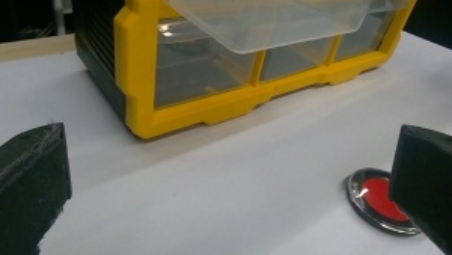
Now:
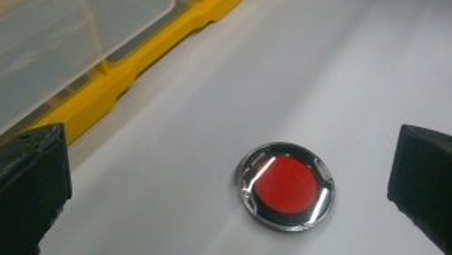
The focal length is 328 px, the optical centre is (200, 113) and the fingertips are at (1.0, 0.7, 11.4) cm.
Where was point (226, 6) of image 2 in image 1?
[343, 77]
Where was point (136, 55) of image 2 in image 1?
[277, 81]
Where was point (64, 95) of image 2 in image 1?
[220, 89]
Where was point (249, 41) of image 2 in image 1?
[358, 104]
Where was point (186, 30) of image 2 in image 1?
[312, 81]
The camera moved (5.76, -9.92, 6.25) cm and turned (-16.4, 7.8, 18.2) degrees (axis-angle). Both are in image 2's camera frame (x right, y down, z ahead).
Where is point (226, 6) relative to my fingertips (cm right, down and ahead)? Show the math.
In image 1: (343, 77)
Lens distortion: small
Without the rotation = (343, 77) rotated by (16.4, -7.8, -18.2) degrees = (269, -58)
Parallax in y = -58 − 6 = -64 px
Pixels from centre = -58 − 113 = -171 px
Depth = (focal length × move down − pixels from centre × move ahead) ÷ parallax = (328 × (-9.92) − (-171) × 6.25) ÷ (-64) = (-3253.76 − (-1068.75)) ÷ (-64) = -2185.01 ÷ (-64) = 34.1 cm
Right of the camera = (x − centre x) × depth ÷ focal length = (226 − 200) × 34.1 ÷ 328 = 2.7 cm
Down from the camera = (y − centre y) × depth ÷ focal length = (6 − 113) × 34.1 ÷ 328 = -11.1 cm
From the fingertips = (right, down, depth) − fingertips = (2.7, -11.1, 34.1) − (1.0, 0.7, 11.4) = (1.7, -11.8, 22.7) cm
Between the fingers? no
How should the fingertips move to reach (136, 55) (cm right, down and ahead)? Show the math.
In image 1: (277, 81)
Lens distortion: small
Without the rotation = (277, 81) rotated by (16.4, -7.8, -18.2) degrees = (206, -34)
Parallax in y = -34 − 55 = -89 px
Pixels from centre = -34 − 113 = -147 px
Depth = (focal length × move down − pixels from centre × move ahead) ÷ parallax = (328 × (-9.92) − (-147) × 6.25) ÷ (-89) = (-3253.76 − (-918.75)) ÷ (-89) = -2335.01 ÷ (-89) = 26.2 cm
Right of the camera = (x − centre x) × depth ÷ focal length = (136 − 200) × 26.2 ÷ 328 = -5.1 cm
Down from the camera = (y − centre y) × depth ÷ focal length = (55 − 113) × 26.2 ÷ 328 = -4.6 cm
From the fingertips = (right, down, depth) − fingertips = (-5.1, -4.6, 26.2) − (1.0, 0.7, 11.4) = (-6.1, -5.3, 14.8) cm
Between the fingers? no
